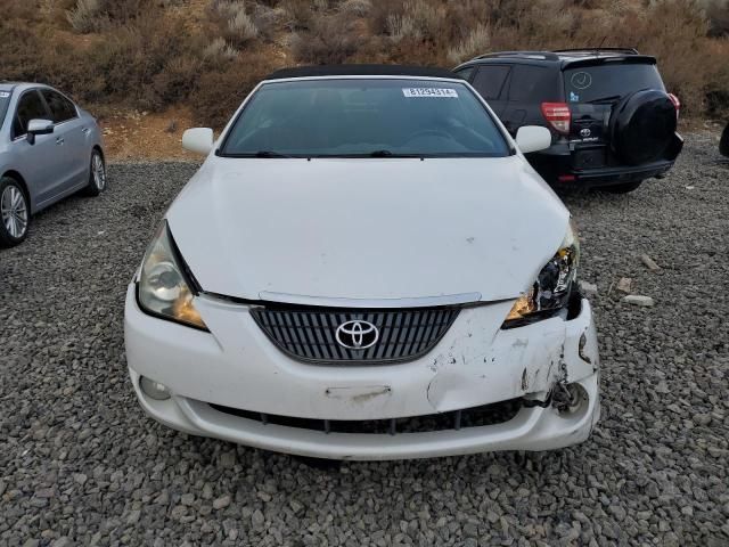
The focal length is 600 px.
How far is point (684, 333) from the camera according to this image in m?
3.64

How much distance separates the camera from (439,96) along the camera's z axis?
12.3 ft

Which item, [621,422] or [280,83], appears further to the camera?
[280,83]

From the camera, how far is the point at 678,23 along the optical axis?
56.0 ft

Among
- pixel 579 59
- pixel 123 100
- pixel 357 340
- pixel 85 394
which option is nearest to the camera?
pixel 357 340

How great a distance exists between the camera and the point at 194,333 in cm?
210

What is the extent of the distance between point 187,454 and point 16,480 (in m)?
0.67

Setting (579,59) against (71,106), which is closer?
(579,59)

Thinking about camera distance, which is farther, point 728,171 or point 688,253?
point 728,171

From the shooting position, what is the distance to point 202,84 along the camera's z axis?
43.2ft

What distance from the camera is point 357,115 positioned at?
354 centimetres

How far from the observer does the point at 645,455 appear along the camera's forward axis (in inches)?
99.3

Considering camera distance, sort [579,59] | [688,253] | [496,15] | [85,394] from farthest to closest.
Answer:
[496,15]
[579,59]
[688,253]
[85,394]

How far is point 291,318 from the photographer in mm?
2043

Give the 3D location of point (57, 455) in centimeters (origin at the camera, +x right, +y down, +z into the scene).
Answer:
(-132, 78, 255)

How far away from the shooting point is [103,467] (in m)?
2.47

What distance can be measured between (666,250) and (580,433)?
362 centimetres

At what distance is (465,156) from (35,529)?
258cm

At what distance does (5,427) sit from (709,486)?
3050mm

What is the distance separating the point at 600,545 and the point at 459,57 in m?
14.2

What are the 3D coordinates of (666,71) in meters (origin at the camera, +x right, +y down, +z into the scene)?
(7.13, -4.77, 14.04)

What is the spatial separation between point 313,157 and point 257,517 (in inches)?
71.4

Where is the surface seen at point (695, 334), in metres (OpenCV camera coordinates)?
(2.01, 0.37, 3.62)
